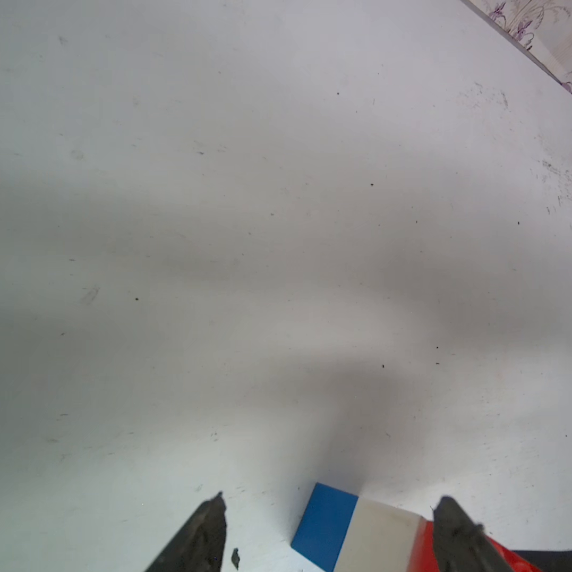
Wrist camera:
**gripper cam: up or down to line up with the white brick at (378, 552)?**
down

**gripper to the white brick at (378, 552): go left or go right?**
right

**From the wrist camera view, how far is the blue brick at (323, 525) from the fingertips? Measure in centimeters. Digits only.**
9.2

**Please tell me the depth of the white brick at (378, 552) as seen from the camera. Measure in centimeters. Digits only.**
14.1

